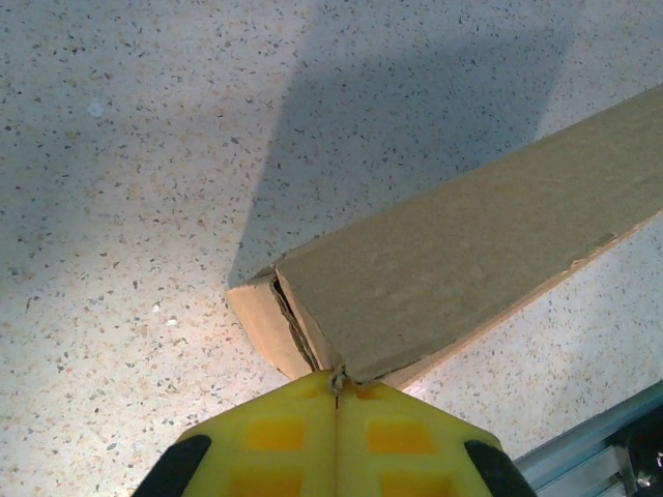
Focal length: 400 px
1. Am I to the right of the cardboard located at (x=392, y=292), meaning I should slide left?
no
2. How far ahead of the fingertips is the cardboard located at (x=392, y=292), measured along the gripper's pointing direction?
2 centimetres
